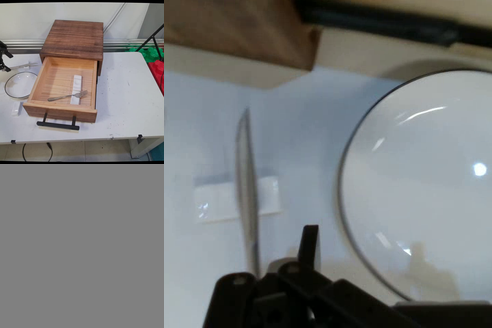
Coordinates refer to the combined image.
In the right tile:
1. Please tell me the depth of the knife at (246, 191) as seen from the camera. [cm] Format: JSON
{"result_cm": 35.7}
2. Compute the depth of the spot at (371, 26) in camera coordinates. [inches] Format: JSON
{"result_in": 11.0}
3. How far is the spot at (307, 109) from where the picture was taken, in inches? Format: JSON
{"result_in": 14.2}
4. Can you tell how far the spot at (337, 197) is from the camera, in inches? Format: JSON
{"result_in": 13.7}
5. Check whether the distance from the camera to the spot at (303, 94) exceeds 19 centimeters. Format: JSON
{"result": true}
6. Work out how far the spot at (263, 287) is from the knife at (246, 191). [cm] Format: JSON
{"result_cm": 23.6}
